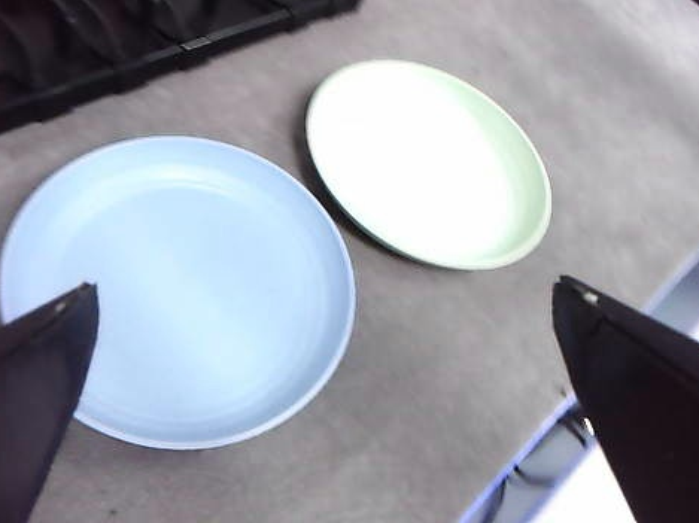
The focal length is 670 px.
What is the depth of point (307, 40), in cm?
59.2
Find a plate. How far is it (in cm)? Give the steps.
Location: (218, 265)
Endpoints: (81, 158), (283, 421)
Apparent size = sqrt((283 - 81)^2 + (421 - 158)^2) = 332 px
Real size: about 19.7 cm
Distance from the camera = focal length * real size / apparent size = 670 * 19.7 / 332 = 39.8 cm
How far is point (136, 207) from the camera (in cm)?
42.6
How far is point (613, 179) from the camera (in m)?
0.606
